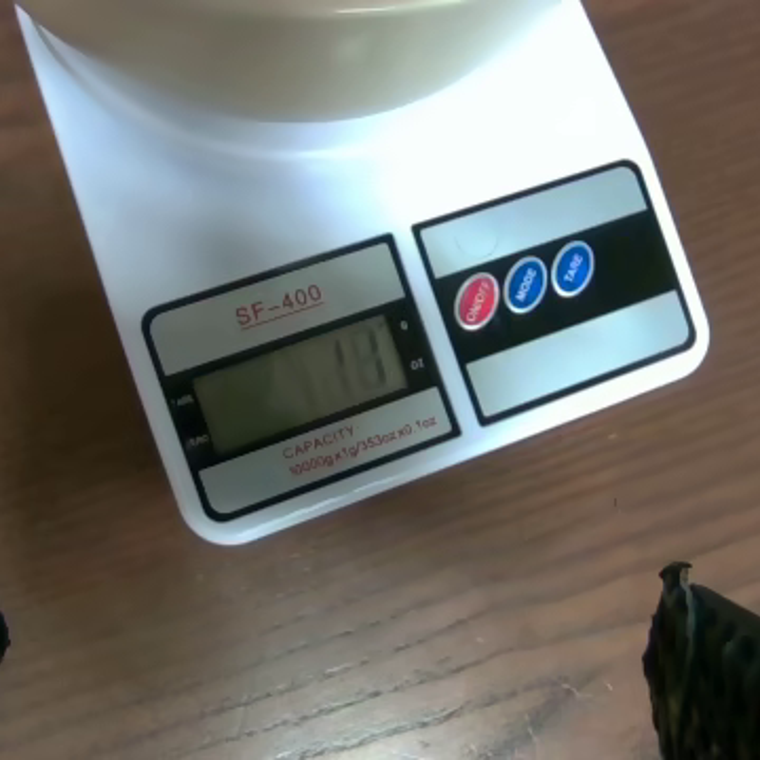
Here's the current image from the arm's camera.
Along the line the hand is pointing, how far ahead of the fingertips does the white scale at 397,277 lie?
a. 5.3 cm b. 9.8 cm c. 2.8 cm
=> b.
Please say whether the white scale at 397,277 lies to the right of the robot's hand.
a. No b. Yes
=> b.
